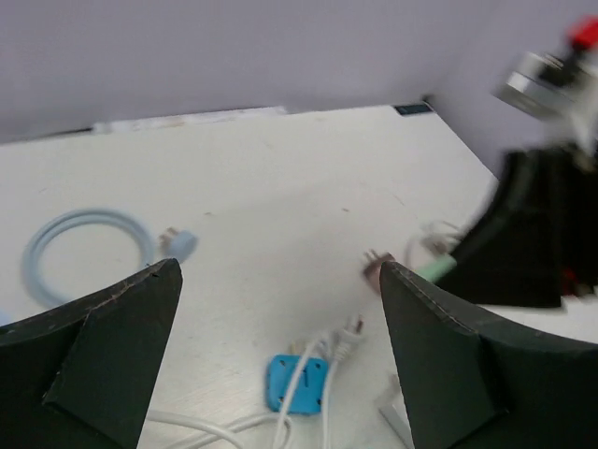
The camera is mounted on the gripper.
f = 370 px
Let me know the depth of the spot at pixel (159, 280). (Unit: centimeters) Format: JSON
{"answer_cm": 12.8}
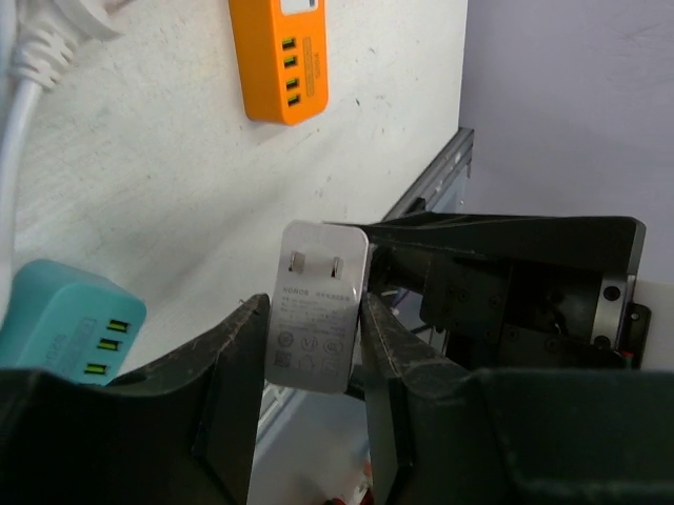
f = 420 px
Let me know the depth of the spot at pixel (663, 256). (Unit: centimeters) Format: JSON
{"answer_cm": 63.5}
